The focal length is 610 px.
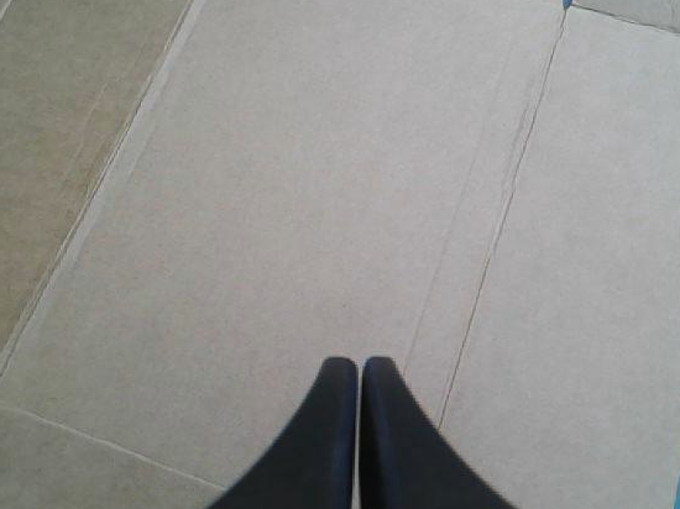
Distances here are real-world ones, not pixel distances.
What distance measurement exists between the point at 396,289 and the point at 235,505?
0.689 ft

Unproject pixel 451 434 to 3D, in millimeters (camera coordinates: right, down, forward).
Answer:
(47, 76, 260)

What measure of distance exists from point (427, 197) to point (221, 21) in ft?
0.470

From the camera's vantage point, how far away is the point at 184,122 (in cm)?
30.4

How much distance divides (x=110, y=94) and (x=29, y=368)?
0.451ft

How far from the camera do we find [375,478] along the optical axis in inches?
3.27

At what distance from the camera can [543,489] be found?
253 millimetres

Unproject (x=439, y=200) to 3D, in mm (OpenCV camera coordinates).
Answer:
(47, -26, 288)

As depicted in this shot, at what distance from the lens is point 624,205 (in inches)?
11.19

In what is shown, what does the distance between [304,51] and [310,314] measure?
13.7 cm

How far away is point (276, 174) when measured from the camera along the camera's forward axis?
11.61 inches

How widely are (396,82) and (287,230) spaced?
9.5 centimetres

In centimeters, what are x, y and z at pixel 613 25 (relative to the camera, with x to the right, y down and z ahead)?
(14.0, -11.8, 31.1)

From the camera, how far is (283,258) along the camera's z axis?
0.929 ft

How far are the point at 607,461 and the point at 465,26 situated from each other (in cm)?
21.7

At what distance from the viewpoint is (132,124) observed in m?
0.305

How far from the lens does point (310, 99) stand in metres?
0.305

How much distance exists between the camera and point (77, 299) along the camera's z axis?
282 mm
